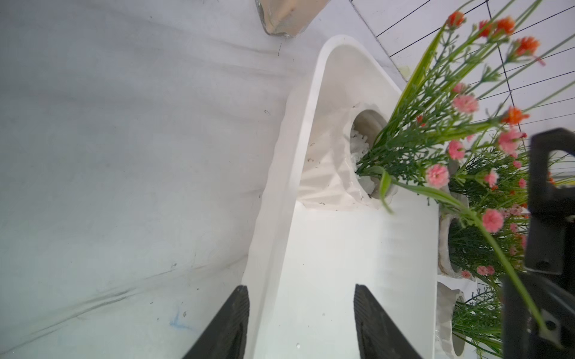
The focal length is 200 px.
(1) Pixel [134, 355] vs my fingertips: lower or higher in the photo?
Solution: Lower.
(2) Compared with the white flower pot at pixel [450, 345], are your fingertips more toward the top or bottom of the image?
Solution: Top.
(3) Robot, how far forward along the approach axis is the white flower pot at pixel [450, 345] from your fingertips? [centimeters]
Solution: 7.5 cm.
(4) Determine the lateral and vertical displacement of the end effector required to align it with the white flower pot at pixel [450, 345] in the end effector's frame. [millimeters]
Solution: 193 mm to the right, 201 mm down.
